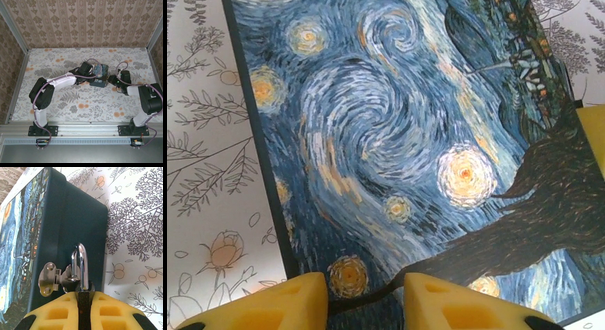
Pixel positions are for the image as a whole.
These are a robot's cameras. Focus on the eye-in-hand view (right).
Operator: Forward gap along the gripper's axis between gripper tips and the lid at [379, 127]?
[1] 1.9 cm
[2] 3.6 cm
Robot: 2
